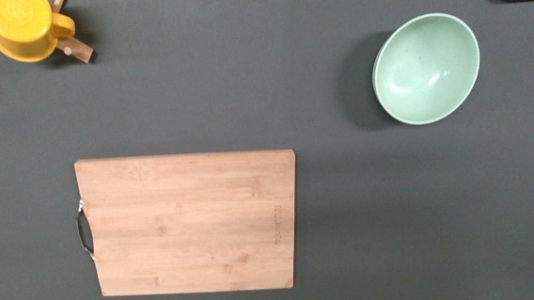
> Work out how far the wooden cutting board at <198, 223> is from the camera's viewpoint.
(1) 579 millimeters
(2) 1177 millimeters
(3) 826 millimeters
(1)
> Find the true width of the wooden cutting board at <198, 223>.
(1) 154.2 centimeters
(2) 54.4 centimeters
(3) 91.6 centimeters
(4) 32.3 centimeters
(4)
